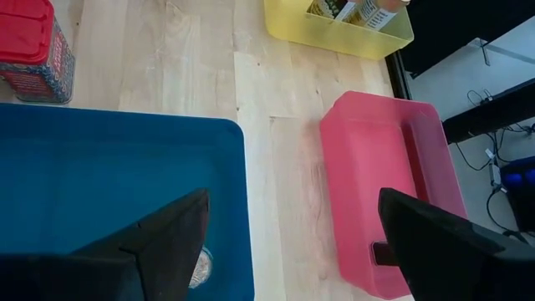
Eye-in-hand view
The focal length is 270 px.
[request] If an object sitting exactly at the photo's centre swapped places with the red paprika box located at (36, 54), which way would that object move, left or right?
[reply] Left
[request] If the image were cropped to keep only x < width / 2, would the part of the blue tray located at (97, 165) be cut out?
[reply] No
